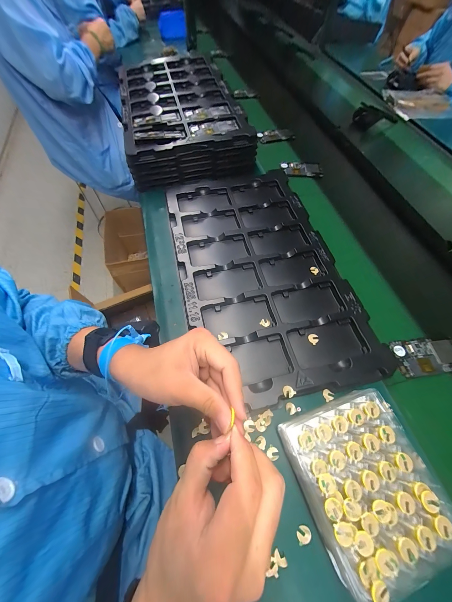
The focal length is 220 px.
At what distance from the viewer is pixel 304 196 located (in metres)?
0.615

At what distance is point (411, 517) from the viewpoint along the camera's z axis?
0.829ft

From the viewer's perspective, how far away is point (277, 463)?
0.323m

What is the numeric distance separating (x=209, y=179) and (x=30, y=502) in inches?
26.08

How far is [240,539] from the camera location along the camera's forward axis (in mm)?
139

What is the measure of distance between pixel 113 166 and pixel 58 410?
1.024 m

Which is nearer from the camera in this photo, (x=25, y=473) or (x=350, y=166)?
(x=25, y=473)

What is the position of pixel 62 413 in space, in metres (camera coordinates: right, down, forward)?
(-0.182, 0.126, 0.247)

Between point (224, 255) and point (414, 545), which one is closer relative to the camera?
point (414, 545)

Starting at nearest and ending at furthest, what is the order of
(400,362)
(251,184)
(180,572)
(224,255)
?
1. (180,572)
2. (400,362)
3. (224,255)
4. (251,184)

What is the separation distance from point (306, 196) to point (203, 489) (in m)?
0.665

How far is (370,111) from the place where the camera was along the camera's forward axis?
0.815 m

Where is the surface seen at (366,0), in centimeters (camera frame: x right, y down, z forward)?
(81.5, -173.5, 127.9)

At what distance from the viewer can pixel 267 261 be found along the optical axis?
1.596ft

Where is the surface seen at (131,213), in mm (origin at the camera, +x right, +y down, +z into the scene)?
(-481, -448, 1129)

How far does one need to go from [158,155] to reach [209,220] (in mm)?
203

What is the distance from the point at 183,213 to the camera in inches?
21.02

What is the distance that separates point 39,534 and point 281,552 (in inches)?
10.74

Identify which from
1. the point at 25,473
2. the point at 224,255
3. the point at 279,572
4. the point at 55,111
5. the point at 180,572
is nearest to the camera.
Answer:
the point at 180,572

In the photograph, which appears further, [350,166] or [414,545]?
[350,166]

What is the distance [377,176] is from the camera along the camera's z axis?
0.662 m

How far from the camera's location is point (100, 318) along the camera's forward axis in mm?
338

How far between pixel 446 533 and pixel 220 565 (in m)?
0.290
